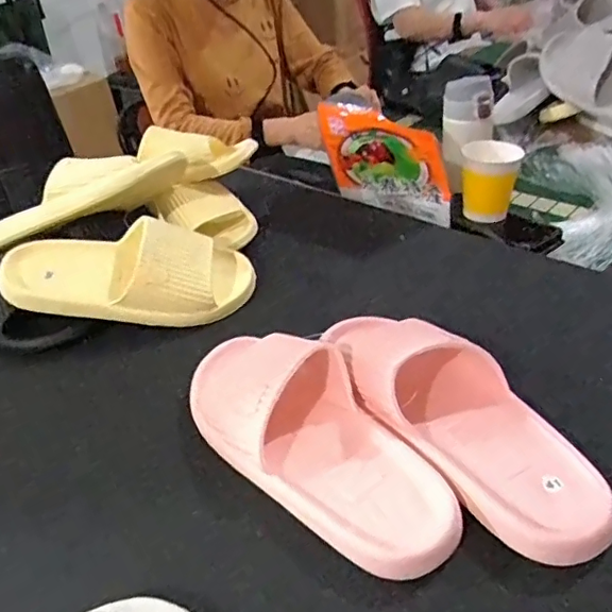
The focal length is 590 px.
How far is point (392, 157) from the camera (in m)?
0.72
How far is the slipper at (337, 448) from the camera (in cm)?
43.0
